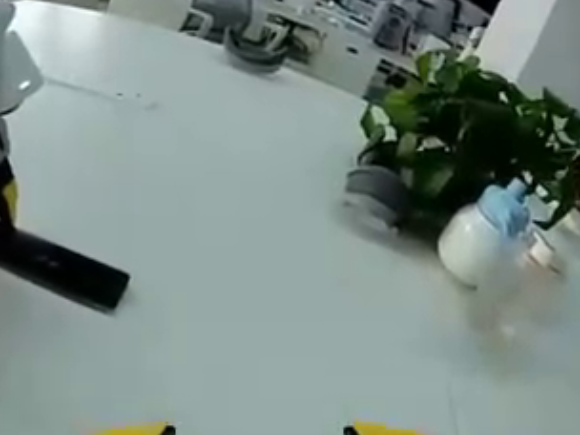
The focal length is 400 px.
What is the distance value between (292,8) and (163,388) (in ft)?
10.460

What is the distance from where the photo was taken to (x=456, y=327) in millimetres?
446

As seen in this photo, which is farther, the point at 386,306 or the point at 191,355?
the point at 386,306

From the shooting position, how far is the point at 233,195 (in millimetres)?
486

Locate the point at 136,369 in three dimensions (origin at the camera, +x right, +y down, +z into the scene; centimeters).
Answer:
(-11.0, 10.9, 26.1)

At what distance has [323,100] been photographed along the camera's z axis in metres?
0.988

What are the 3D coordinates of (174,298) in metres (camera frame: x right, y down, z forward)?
(-0.098, 0.068, 0.327)

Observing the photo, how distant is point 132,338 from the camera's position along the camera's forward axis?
27.9cm

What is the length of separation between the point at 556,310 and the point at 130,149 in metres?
0.743

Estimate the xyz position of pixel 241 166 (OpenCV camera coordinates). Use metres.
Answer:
(-0.066, -0.070, 0.549)

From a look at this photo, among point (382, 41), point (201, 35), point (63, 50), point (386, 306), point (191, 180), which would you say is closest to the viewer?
point (386, 306)

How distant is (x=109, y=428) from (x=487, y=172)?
54.0 centimetres

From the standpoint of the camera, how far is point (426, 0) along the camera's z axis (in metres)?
5.316

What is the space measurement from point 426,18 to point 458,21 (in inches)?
21.75

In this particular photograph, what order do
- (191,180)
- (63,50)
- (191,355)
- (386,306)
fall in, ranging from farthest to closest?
(63,50) > (191,180) > (386,306) > (191,355)

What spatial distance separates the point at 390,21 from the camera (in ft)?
10.123

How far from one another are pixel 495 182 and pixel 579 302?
417 millimetres

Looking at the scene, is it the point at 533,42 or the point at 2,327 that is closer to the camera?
the point at 2,327

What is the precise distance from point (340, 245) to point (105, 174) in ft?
0.955

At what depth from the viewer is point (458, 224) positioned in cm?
52.1

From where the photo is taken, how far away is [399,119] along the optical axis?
1.962ft

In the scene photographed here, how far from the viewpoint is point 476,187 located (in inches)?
20.68

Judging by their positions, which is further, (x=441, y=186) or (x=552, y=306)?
(x=552, y=306)
